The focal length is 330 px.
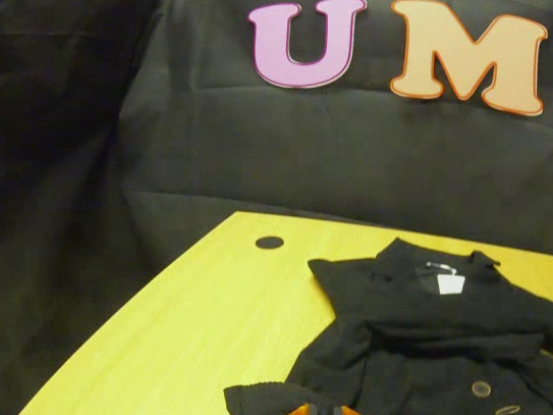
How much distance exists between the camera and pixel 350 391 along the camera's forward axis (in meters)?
0.24

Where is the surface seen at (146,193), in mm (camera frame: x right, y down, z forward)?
(-389, -64, 913)

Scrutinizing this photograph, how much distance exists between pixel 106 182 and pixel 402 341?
0.86 meters

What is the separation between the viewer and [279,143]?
786 mm

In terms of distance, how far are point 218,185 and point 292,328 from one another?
58.4 centimetres

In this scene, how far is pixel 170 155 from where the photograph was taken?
87.8cm

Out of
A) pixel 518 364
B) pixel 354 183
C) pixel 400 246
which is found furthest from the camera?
pixel 354 183

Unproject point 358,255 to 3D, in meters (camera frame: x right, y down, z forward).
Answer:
(0.137, 0.089, 0.519)

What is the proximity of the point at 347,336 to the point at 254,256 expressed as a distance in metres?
0.27

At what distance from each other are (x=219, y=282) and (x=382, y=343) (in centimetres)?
26.5

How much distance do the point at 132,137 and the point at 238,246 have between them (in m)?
0.57

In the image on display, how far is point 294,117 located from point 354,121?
14.4cm

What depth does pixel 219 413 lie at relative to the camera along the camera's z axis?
23.6 centimetres

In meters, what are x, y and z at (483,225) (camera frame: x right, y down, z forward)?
(0.466, 0.027, 0.627)

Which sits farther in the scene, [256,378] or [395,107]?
[395,107]

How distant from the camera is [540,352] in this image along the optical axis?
22.7 centimetres

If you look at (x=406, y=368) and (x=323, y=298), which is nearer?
(x=406, y=368)

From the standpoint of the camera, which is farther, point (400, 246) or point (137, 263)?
point (137, 263)

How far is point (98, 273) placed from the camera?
76.5 cm

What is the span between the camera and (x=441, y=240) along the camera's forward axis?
0.57m

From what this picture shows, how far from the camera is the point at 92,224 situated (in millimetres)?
766

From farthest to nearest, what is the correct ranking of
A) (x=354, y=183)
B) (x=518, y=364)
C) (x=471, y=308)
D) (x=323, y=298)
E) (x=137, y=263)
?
(x=137, y=263)
(x=354, y=183)
(x=323, y=298)
(x=471, y=308)
(x=518, y=364)

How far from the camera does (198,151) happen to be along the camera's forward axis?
85.7 centimetres
